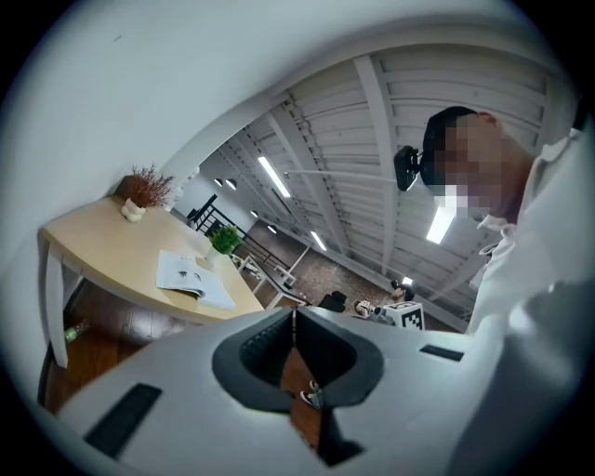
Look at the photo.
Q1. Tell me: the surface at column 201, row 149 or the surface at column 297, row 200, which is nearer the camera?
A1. surface at column 201, row 149

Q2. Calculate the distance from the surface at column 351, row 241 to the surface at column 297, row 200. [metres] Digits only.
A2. 2.14

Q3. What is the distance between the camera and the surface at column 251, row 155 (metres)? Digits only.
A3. 3.52

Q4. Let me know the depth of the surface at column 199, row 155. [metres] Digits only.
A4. 1.27

